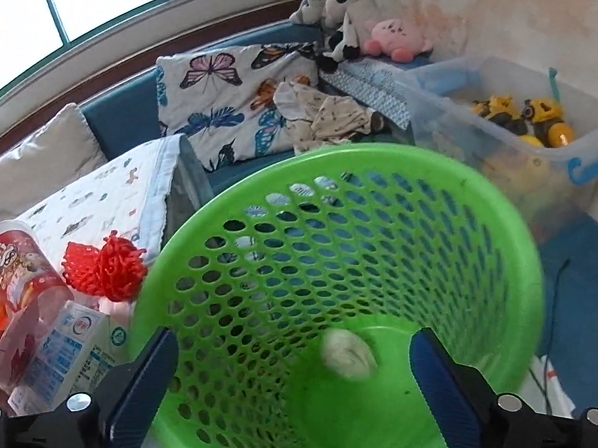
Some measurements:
Point to the crumpled paper ball, then give the depth in mm.
Answer: (348, 353), 387 mm
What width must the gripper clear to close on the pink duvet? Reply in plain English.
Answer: I don't see any pink duvet in this image.
Where in the image can you see a patterned tablecloth?
Answer: (113, 192)
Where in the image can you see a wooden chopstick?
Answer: This image doesn't seem to have a wooden chopstick in it.
